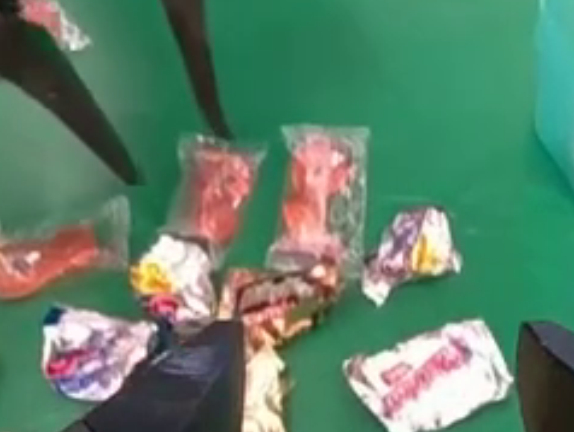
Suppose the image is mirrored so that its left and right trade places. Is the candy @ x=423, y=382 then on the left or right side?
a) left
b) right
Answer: a)
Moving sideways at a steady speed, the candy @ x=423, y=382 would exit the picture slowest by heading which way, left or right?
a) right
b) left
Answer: b)
